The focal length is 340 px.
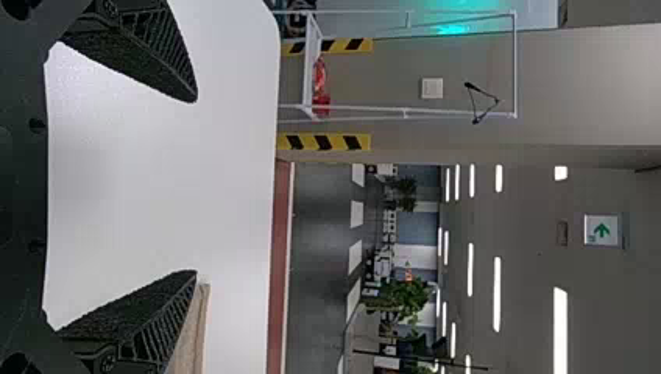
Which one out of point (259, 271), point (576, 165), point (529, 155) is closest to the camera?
point (259, 271)

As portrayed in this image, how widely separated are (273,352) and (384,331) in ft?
23.365

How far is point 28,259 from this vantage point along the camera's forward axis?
92mm

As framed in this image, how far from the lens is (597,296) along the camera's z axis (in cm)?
289.9

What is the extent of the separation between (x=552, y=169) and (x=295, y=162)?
9.851ft

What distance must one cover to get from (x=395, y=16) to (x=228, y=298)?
7.180 ft

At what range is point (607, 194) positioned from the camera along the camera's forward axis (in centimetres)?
281.8

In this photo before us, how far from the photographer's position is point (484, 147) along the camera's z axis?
6.569 ft

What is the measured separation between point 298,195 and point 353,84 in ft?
4.935

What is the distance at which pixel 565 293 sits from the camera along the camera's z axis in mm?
3470

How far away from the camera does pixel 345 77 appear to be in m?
2.181

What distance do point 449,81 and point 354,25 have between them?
72.1 centimetres

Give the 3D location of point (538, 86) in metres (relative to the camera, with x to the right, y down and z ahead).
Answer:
(1.191, -0.568, 1.916)

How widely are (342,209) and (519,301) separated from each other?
296.1cm

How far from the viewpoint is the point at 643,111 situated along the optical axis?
1.788 meters

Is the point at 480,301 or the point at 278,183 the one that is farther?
the point at 480,301

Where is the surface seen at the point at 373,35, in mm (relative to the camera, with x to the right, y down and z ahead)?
(275, -970, 2166)

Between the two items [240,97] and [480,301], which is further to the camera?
[480,301]

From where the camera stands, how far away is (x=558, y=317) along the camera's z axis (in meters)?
3.551

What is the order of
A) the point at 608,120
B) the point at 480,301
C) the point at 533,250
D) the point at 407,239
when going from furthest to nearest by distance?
the point at 407,239 → the point at 480,301 → the point at 533,250 → the point at 608,120

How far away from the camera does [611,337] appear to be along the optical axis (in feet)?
8.863

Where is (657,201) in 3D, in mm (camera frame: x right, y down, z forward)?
(2212, 110, 2268)

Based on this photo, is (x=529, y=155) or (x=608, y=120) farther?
(x=529, y=155)
